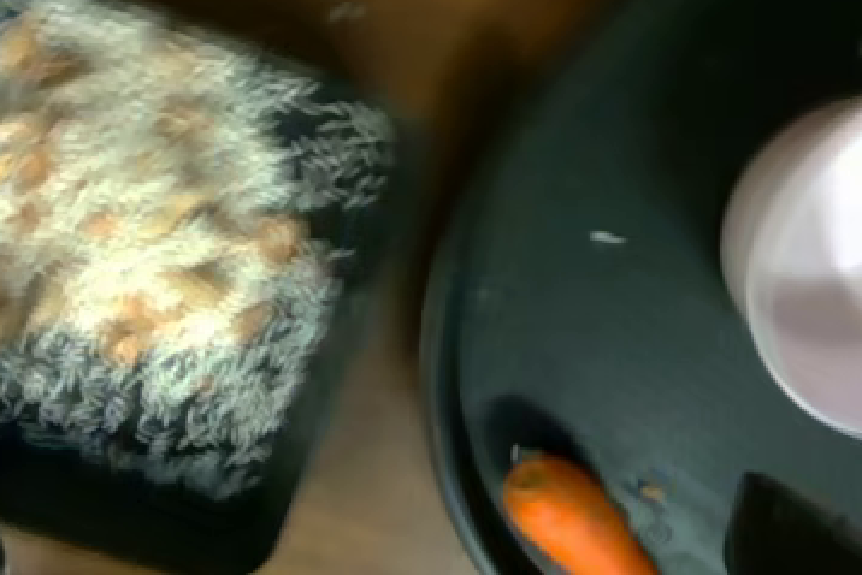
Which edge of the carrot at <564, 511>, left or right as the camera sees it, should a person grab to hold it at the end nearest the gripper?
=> left
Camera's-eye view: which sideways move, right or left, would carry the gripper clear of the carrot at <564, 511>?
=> left
